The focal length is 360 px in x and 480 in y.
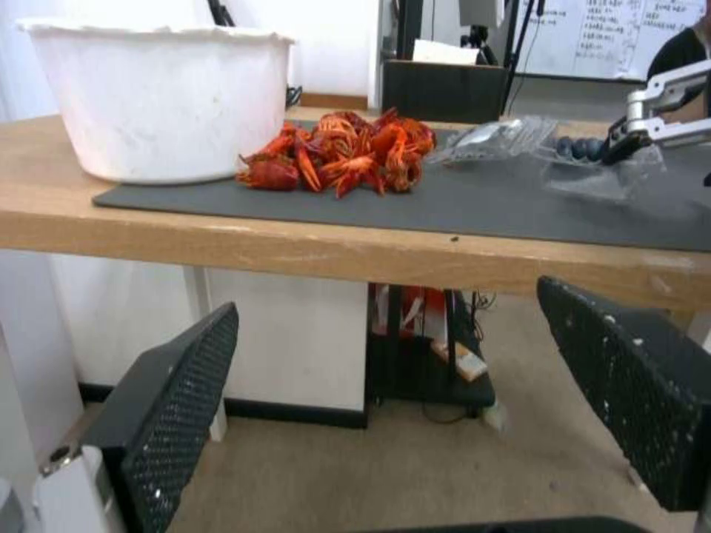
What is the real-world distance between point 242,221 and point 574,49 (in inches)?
113.16

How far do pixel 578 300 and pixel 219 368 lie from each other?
10.1 centimetres

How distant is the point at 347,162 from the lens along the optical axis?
0.310 meters

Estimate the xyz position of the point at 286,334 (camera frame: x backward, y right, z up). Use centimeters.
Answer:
(-107.8, -20.5, -14.2)

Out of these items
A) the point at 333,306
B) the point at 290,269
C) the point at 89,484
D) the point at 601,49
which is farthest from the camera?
the point at 601,49

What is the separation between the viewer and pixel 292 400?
115.3 cm

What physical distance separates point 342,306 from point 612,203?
776 mm

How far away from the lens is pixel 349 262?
0.783 ft

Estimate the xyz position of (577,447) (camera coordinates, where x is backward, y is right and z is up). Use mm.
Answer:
(-1141, 707, -422)

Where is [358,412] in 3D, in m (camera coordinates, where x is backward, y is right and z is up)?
(-1.147, 0.012, -0.338)

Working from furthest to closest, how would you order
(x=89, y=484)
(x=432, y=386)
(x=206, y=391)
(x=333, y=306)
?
(x=432, y=386), (x=333, y=306), (x=206, y=391), (x=89, y=484)

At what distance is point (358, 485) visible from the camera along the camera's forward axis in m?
1.014

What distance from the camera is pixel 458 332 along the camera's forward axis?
142.6 centimetres

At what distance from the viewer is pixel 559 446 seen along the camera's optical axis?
3.749 feet

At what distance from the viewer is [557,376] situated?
1392 mm

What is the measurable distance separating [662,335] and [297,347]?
105.1cm

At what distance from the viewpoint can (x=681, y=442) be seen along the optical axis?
0.066m

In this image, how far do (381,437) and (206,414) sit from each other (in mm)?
1110

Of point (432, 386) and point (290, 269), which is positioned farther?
point (432, 386)

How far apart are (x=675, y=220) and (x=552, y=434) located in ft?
3.494

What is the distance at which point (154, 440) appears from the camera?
74mm

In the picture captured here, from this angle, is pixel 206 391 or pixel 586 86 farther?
pixel 586 86

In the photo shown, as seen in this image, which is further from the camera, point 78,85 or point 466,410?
point 466,410
